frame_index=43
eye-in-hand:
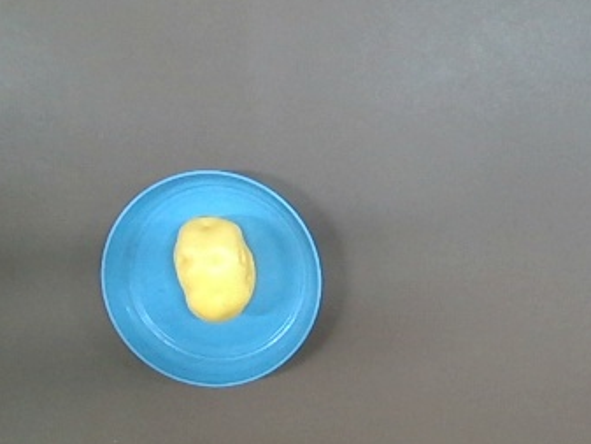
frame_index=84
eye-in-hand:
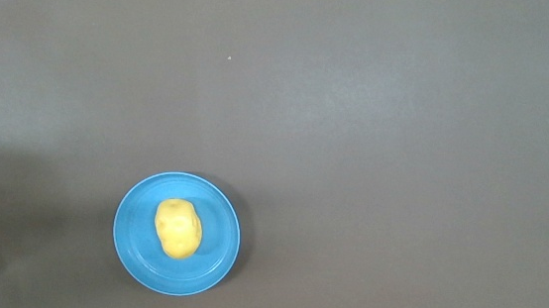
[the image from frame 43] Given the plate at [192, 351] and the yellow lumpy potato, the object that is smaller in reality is the yellow lumpy potato.
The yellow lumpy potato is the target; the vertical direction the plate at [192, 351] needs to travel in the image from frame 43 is up.
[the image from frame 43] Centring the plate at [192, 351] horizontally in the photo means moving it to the right.
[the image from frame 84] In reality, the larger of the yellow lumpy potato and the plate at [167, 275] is the plate.
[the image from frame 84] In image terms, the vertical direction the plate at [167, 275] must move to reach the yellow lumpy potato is up.
